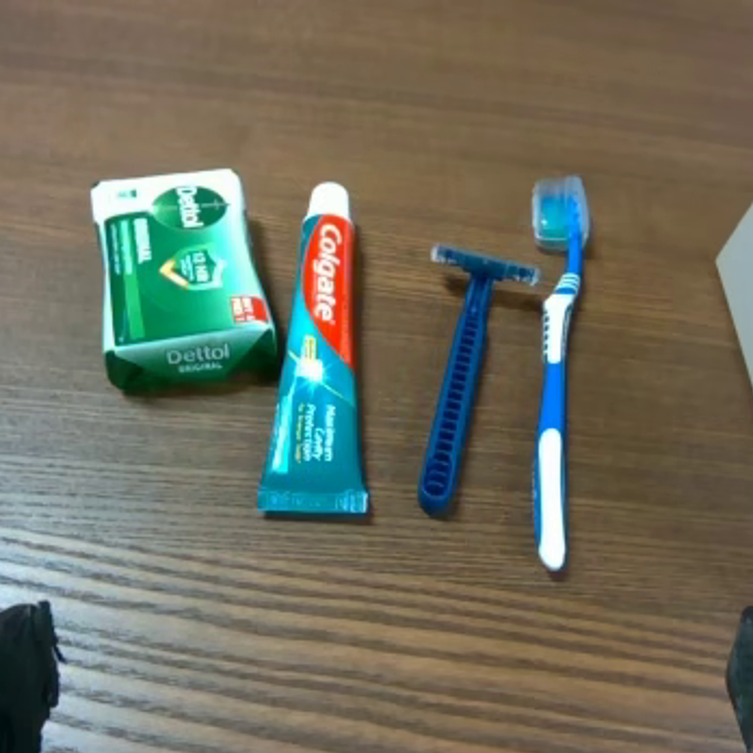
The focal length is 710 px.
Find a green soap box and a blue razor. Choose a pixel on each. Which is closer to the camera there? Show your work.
Green soap box: pixel (187, 312), depth ≈ 23.5 cm
Blue razor: pixel (490, 269), depth ≈ 28.4 cm
Depths: 23.5 < 28.4
Closer to the camera: green soap box
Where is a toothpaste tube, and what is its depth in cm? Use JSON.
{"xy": [312, 479], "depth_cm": 22.5}
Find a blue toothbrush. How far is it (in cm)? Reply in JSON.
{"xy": [557, 197], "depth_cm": 32.1}
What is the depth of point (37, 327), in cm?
25.6
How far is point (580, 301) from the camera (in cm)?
29.8
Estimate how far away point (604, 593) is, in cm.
22.2
